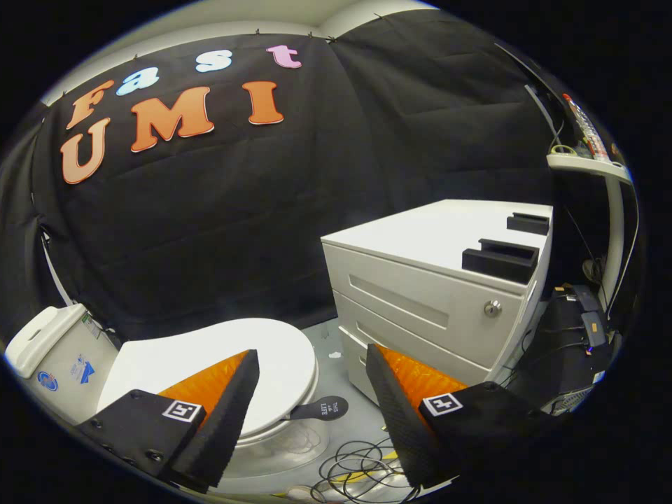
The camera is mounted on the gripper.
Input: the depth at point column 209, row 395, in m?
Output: 0.079 metres.
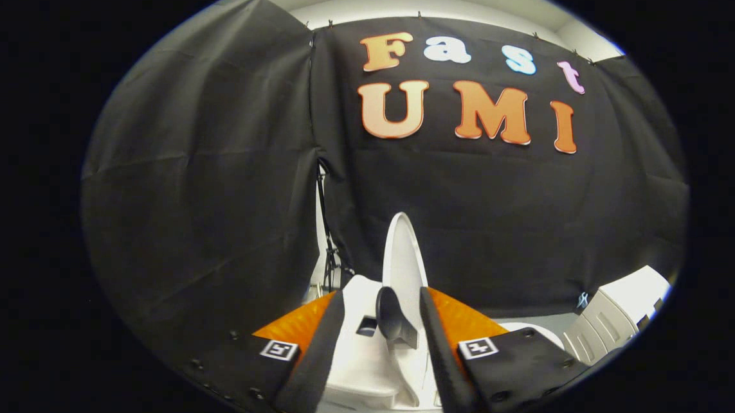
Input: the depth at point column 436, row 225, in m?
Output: 0.999 metres.
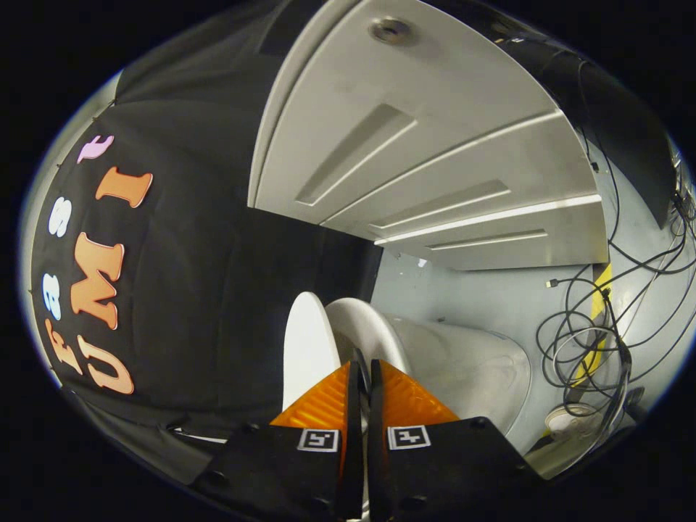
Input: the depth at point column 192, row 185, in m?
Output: 0.567 metres.
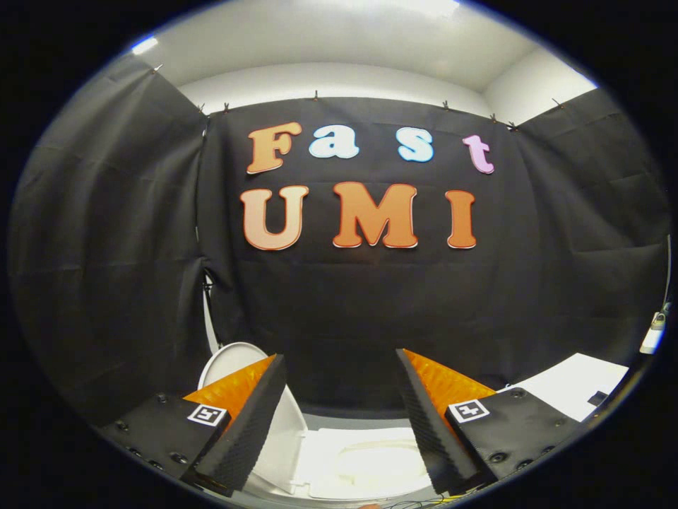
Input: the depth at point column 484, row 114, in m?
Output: 1.104 metres.
